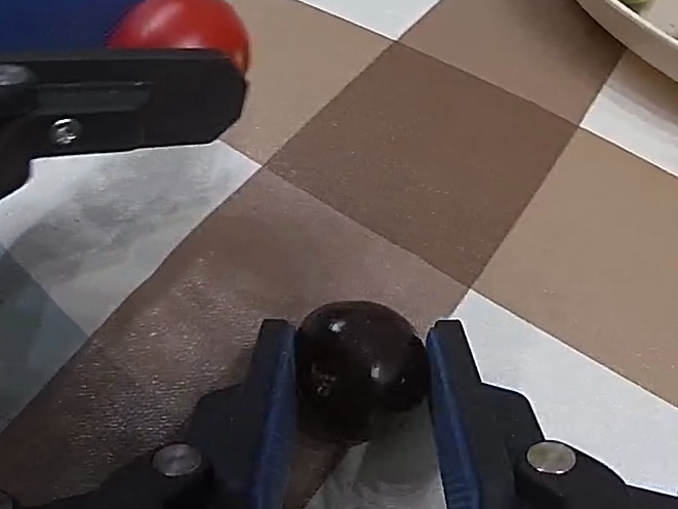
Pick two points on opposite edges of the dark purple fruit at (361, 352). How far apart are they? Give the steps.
Actual size: about 2.7 cm
Edge pixels: (359, 302), (366, 440)
Size in pixels = sqrt((366 - 359)^2 + (440 - 302)^2) = 138 px
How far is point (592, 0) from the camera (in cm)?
17.7
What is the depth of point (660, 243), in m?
0.151
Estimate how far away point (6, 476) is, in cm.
11.7
